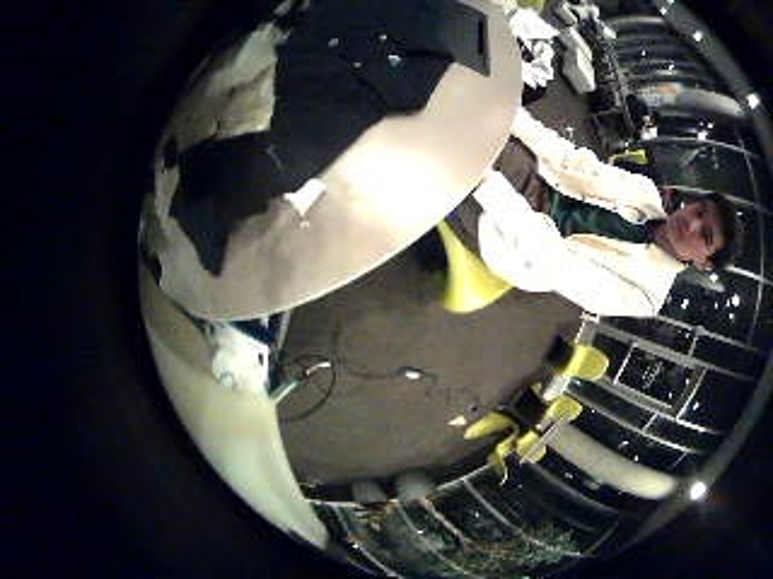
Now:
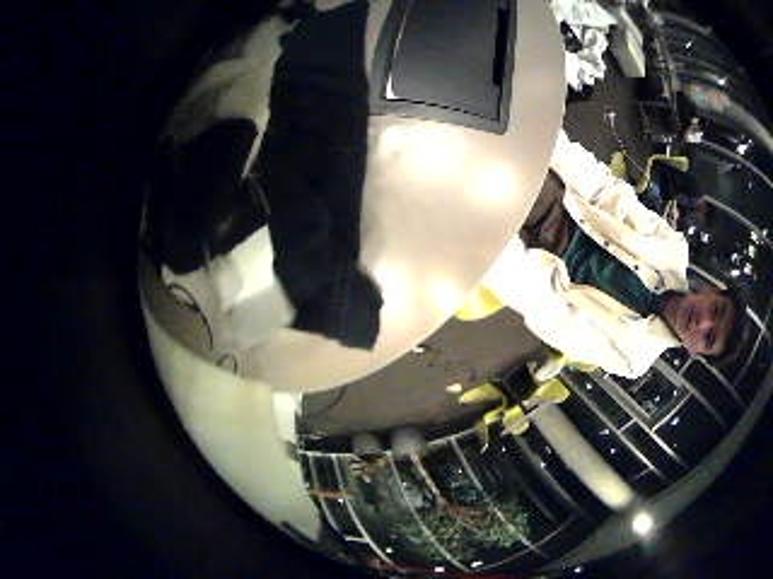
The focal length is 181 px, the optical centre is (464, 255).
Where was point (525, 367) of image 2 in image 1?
[530, 390]
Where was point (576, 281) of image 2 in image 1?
[566, 233]
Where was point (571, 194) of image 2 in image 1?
[543, 163]
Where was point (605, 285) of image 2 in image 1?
[593, 230]
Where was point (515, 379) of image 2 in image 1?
[522, 405]
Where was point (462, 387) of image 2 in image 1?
[466, 420]
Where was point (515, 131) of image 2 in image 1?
[494, 78]
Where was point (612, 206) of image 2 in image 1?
[580, 167]
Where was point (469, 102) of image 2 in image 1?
[466, 57]
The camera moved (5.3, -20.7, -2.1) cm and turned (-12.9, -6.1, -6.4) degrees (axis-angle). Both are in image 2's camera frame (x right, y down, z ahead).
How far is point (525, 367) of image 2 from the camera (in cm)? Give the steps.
Match in image 1: (530, 390)
Lens distortion: too large to triangulate
Depth ≈ 254.2 cm
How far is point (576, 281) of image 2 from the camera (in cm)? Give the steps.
Match in image 1: (566, 233)
Lens distortion: too large to triangulate
Depth ≈ 46.9 cm
